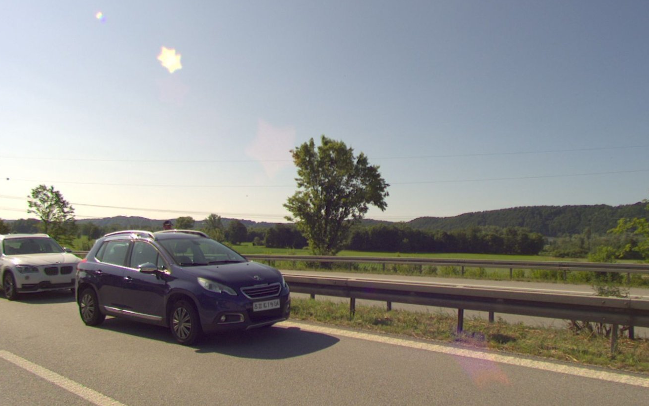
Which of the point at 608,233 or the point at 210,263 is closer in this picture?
the point at 210,263

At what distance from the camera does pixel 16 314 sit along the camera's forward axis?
9.42 m

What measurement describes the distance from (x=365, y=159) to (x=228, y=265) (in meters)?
25.6

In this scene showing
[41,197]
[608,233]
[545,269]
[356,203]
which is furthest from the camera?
[41,197]

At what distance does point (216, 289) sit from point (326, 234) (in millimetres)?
25266

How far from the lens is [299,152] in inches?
1314

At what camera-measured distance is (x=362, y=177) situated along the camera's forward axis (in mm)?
32143

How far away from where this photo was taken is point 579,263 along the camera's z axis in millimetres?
17980

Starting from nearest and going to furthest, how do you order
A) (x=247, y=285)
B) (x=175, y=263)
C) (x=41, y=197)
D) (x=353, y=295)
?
(x=247, y=285)
(x=175, y=263)
(x=353, y=295)
(x=41, y=197)

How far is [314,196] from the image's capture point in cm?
3056

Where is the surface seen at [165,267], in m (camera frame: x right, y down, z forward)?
(-2.22, 0.87, 6.77)

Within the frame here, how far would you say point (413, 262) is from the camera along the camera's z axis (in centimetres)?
2241

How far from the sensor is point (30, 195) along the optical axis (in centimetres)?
6403

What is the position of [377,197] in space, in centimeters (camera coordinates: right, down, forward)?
(328, -33, 3087)

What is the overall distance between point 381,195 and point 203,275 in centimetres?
2668

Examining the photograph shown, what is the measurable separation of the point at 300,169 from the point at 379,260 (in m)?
11.5

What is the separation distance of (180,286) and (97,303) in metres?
2.27

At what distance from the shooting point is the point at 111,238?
323 inches

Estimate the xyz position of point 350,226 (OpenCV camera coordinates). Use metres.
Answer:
(1.66, 1.50, 31.81)

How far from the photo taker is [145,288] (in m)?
7.02

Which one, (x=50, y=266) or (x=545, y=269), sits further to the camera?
(x=545, y=269)

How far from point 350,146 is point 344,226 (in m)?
5.12
